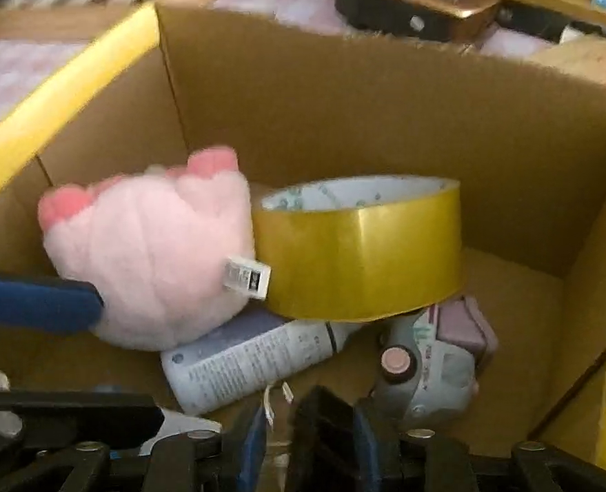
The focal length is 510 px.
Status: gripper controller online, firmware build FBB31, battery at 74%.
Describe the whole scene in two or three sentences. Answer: An open cardboard box holds a jumble of items, including a pink plush toy, a roll of yellow tape, a white bottle with printed text and a grey object with a round pinkish part. Dark gripper parts reach in along the bottom and left of the view. A pink-and-white checked surface shows behind the box.
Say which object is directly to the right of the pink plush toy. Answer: The roll of yellow tape
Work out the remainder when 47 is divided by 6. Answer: The remainder is 5
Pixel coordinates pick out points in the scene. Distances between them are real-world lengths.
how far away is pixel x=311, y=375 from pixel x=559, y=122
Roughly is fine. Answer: It comes to 15 cm.
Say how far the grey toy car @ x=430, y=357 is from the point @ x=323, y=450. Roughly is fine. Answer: They're about 8 cm apart.
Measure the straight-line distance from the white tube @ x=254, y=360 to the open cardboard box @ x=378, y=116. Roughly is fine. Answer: Roughly 12 cm in a straight line.
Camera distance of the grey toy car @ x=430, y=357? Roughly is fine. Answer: About 18 cm.
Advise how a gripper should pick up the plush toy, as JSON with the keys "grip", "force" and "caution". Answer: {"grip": "close around the middle of the soft body", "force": "gentle but firm enough to compress the fabric slightly", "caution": "avoid pulling it by its sewn-on tag"}
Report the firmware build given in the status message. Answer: The firmware build is FBB31.
